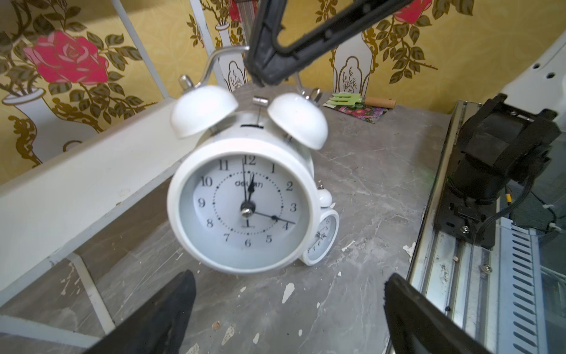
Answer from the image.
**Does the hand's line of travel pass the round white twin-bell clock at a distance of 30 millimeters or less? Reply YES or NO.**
NO

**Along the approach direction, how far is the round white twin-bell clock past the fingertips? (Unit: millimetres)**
29

